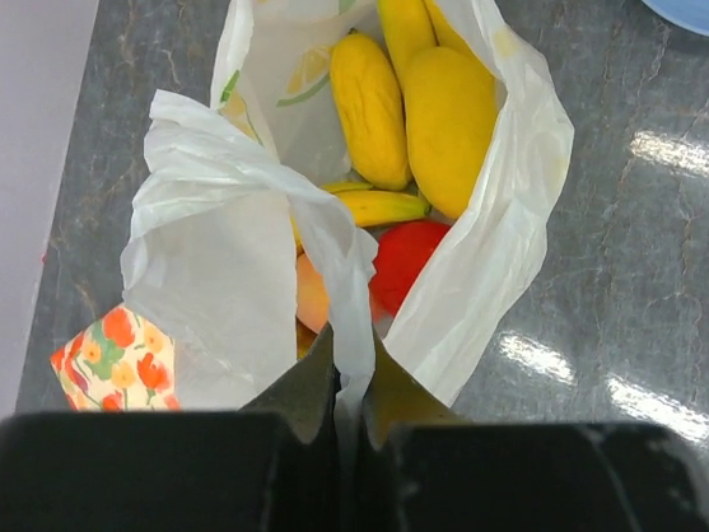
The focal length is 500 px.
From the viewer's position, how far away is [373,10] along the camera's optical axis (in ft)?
1.208

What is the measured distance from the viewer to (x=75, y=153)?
21.65 inches

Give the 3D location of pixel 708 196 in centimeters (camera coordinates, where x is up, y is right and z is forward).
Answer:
(4.7, 23.9, 33.3)

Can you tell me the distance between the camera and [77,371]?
0.526 meters

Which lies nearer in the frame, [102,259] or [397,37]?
[397,37]

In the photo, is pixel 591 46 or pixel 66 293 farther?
pixel 66 293

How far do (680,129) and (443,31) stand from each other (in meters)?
0.175

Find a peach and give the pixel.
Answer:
(312, 298)

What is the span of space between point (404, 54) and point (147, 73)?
0.293 metres

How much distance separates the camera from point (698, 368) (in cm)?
34.6

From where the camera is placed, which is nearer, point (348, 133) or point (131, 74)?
point (348, 133)

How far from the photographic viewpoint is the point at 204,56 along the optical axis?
0.474 meters

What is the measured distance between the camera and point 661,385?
0.356 metres

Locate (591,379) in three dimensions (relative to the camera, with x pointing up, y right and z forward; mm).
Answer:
(-85, 178, 373)

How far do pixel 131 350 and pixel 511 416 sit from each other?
0.365 metres

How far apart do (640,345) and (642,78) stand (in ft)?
0.619

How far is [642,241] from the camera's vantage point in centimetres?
35.1

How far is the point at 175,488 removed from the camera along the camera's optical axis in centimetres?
3.1

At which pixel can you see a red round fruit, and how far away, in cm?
(405, 264), 33.2 cm
